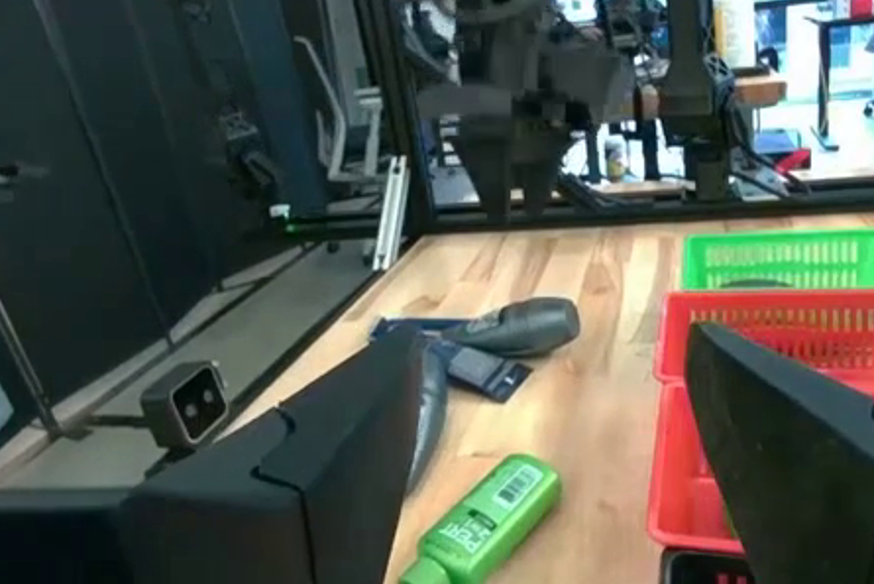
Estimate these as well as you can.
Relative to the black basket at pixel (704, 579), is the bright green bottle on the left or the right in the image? Left.
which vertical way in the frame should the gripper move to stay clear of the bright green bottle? Up.
